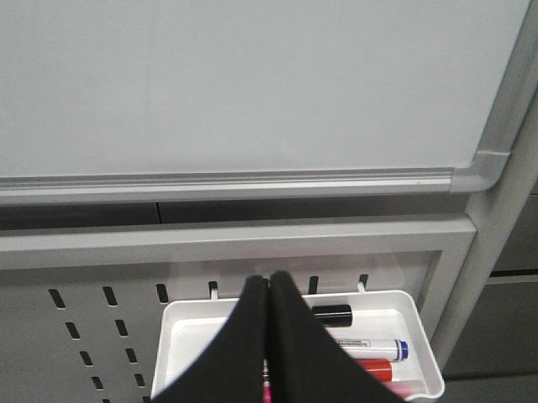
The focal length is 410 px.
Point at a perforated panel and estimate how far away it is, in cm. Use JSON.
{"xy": [93, 328], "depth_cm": 34.6}
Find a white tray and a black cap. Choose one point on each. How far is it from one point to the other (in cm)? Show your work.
White tray: at (424, 353), depth ~ 30.4 cm
Black cap: at (334, 315), depth ~ 33.2 cm
Offset across the image ~ 6.5 cm
Depth offset = 33.2 - 30.4 = 2.8 cm
Total distance = sqrt(offset across the image**2 + depth offset**2) = sqrt(6.5**2 + 2.8**2) = 7.1 cm
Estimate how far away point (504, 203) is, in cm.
27.5
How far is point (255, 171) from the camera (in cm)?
25.1
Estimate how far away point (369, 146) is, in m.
0.247
